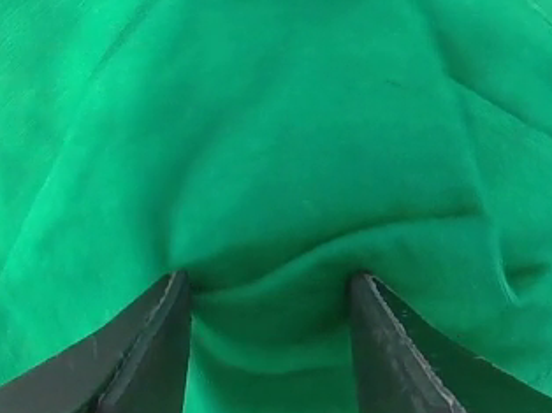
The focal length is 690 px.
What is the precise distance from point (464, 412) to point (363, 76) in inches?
3.00

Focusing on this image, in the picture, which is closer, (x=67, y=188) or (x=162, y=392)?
(x=162, y=392)

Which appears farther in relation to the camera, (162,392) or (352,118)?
(352,118)

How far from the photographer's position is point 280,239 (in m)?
0.144

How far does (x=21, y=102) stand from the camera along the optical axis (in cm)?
14.2

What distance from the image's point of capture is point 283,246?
0.145 metres

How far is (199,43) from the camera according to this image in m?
0.135

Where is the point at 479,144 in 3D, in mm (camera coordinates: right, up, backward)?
(40, 12, -136)

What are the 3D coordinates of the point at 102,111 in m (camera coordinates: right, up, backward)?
(-0.035, 0.019, -0.140)

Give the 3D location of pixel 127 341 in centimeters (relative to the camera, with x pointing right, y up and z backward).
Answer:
(-2.2, -2.0, -10.2)

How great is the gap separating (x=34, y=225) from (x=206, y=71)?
0.051m

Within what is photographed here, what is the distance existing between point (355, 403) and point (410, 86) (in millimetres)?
71

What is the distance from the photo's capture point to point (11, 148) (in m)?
0.145

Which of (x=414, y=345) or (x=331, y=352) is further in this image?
(x=331, y=352)

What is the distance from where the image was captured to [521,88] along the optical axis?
13.2 cm

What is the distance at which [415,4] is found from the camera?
130 millimetres

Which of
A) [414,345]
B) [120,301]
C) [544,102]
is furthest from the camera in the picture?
[120,301]

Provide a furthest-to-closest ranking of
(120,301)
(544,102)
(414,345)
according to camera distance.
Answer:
(120,301)
(544,102)
(414,345)

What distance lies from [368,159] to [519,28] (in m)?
0.037

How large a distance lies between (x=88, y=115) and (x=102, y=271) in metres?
0.034

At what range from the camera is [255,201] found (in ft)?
0.468

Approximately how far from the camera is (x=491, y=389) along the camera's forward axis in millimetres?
84
